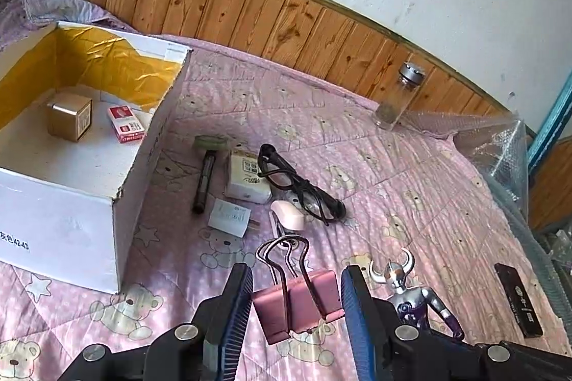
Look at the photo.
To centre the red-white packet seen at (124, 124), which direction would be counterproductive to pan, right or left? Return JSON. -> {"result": "right"}
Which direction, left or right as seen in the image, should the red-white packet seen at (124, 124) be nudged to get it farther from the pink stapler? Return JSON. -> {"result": "left"}
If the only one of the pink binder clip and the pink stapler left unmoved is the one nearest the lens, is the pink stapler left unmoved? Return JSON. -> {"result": "no"}
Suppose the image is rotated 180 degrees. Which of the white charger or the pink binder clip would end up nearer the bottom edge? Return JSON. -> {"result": "the white charger"}
